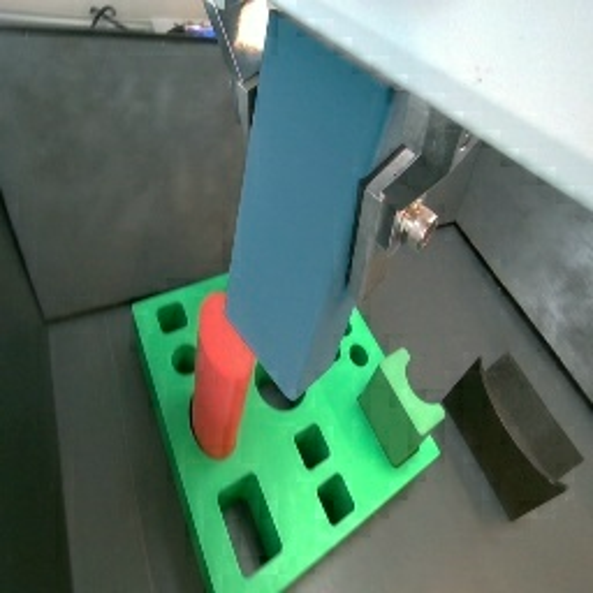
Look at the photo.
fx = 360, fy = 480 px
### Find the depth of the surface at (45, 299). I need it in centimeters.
36.9

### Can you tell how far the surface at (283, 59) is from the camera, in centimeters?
11.3

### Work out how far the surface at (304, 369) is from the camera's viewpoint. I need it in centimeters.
15.2

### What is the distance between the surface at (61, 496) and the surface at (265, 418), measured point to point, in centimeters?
17.7

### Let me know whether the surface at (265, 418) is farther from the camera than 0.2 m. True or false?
true

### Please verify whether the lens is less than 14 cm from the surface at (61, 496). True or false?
false

